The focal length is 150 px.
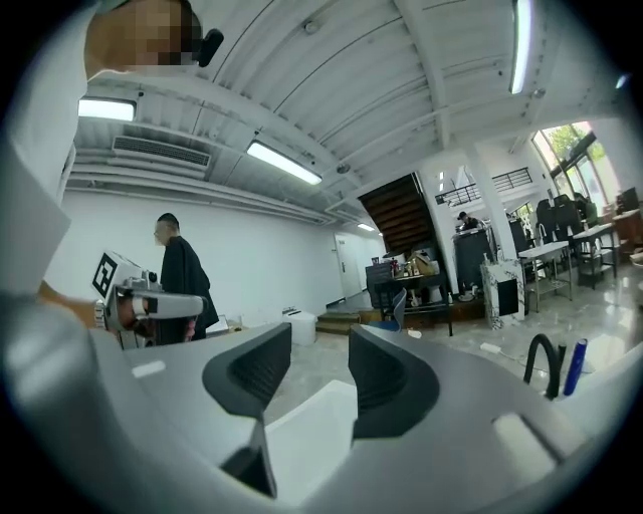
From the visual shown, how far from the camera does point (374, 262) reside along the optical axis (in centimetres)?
313.3

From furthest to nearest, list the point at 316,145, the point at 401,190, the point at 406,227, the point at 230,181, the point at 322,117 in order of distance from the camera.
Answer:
the point at 406,227 → the point at 401,190 → the point at 230,181 → the point at 316,145 → the point at 322,117

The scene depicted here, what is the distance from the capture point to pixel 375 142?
5.603ft

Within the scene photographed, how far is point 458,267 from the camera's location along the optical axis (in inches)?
80.57

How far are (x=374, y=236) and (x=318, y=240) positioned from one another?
13.495ft

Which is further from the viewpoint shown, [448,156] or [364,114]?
[448,156]

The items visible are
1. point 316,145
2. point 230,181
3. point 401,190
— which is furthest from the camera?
point 401,190

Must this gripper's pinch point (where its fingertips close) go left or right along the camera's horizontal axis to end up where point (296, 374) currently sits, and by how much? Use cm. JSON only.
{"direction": "left", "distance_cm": 29.6}

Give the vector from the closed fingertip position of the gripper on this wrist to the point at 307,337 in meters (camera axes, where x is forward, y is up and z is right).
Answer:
(2.235, -1.393, -0.245)

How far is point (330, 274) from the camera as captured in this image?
4.079m

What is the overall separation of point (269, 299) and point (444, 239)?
3.260 m

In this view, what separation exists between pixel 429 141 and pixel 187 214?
4.105 metres

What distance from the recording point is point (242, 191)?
84.70 inches

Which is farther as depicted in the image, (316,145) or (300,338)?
(300,338)

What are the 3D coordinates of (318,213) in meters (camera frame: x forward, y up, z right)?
(3.504, 0.916, -0.092)

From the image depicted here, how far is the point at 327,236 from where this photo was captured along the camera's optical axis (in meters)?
4.376

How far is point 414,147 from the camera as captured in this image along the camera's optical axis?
6.783 ft

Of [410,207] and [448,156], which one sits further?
[410,207]

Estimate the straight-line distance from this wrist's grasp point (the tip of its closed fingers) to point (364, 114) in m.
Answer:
2.312

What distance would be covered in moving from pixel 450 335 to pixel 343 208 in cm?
362.0

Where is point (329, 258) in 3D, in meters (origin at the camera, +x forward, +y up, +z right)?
(4.199, -0.179, 0.171)

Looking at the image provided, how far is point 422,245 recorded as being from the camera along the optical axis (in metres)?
3.098

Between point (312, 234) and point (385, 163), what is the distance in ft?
7.775

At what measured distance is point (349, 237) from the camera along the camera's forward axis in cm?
533.8

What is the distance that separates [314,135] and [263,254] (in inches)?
85.21

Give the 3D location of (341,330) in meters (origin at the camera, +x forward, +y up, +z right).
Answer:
(2.504, -1.403, 0.323)

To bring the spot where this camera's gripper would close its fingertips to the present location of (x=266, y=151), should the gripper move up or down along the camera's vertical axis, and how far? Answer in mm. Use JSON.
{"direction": "up", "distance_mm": 1198}
